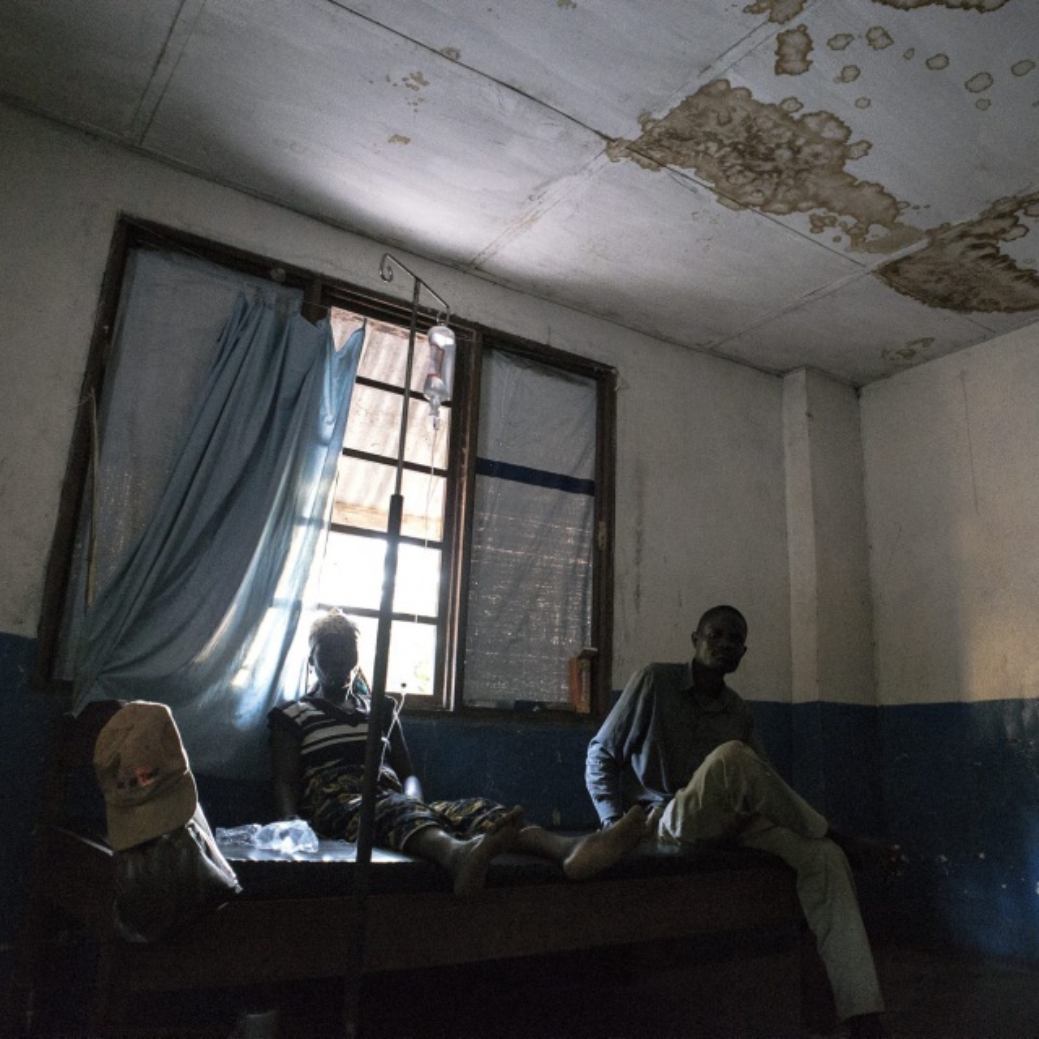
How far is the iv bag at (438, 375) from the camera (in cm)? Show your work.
Edge pixels: (443, 324), (432, 428)
Real size ≈ 29.4 cm
Apparent size = √((443 − 432)² + (428 − 324)²) = 105 px
Focal length ≈ 890 px
Depth = focal length × real size ÷ apparent size = 890 × 29.4 ÷ 105 = 249.2 cm
